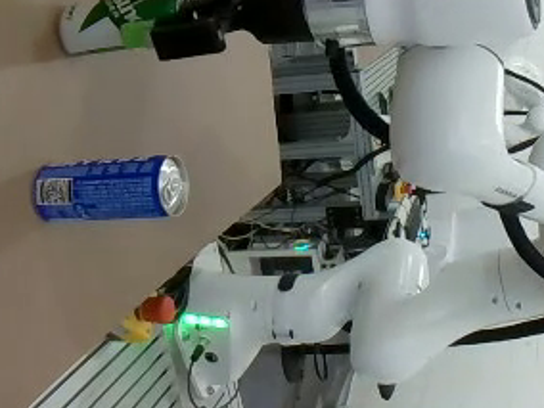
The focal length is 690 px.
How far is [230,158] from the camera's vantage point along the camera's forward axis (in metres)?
1.027

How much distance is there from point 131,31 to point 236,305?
577 mm

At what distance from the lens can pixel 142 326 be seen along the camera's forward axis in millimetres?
921

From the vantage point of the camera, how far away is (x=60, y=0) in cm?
63.4

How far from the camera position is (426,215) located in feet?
10.620

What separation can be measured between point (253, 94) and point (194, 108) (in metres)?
0.225

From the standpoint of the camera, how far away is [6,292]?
0.556 metres

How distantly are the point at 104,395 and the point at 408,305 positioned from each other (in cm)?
44.6

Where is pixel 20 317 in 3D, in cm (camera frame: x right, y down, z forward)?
(-22.0, 9.5, 57.1)

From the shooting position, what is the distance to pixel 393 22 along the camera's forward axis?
0.530 metres

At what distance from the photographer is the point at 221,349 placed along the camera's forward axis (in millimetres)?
1109

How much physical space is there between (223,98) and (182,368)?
1.440ft

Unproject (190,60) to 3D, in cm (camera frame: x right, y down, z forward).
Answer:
(-11.0, -19.0, 90.6)

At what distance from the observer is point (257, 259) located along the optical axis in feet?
9.948

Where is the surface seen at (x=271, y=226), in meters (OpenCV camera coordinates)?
(-0.006, 0.104, 3.167)

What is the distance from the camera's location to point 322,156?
2.856 metres
